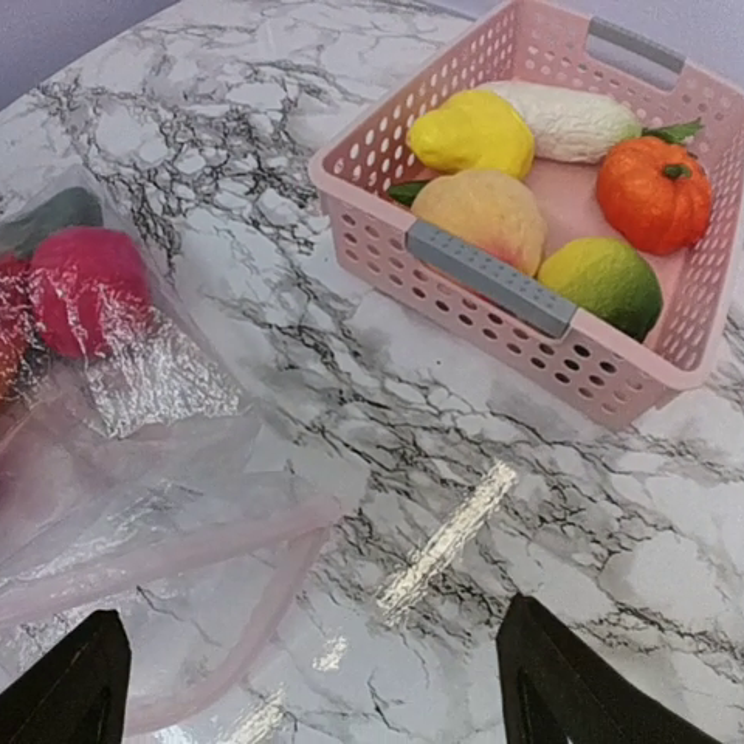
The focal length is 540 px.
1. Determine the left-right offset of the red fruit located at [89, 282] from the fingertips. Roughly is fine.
left by 0.11 metres
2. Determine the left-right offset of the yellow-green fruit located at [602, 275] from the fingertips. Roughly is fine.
right by 0.13 metres
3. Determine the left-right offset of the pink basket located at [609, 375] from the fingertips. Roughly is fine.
right by 0.14 metres
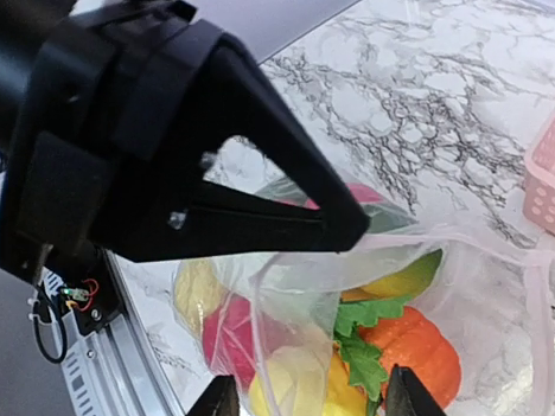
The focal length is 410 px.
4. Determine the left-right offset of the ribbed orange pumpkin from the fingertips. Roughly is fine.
right by 0.06 metres
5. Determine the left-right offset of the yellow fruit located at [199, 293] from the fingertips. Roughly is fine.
left by 0.09 metres
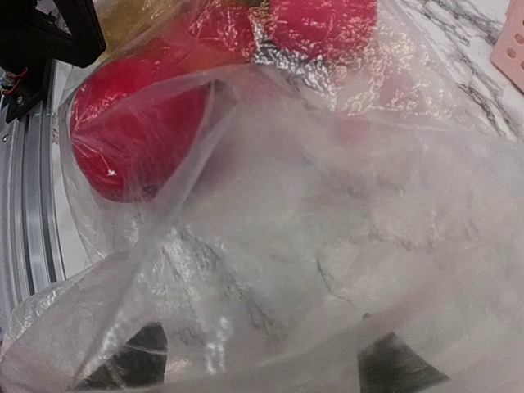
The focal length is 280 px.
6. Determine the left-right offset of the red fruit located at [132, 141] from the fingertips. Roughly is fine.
left by 0.06 metres
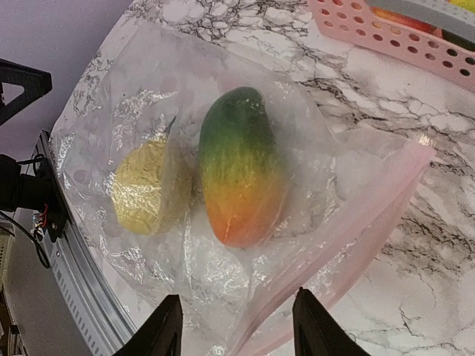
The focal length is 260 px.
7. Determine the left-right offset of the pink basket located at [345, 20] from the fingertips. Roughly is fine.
right by 0.09 metres
